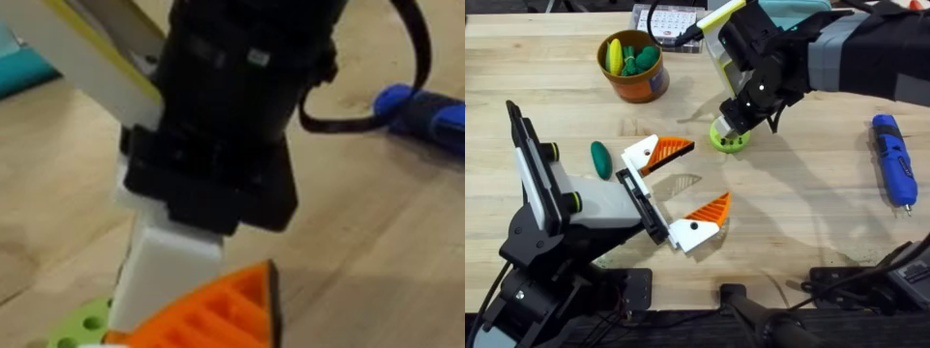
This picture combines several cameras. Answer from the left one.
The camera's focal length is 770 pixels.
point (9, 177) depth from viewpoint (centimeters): 54
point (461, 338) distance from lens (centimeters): 42
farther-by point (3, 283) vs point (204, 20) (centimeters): 16
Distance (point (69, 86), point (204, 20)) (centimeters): 42
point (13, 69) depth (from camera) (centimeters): 64
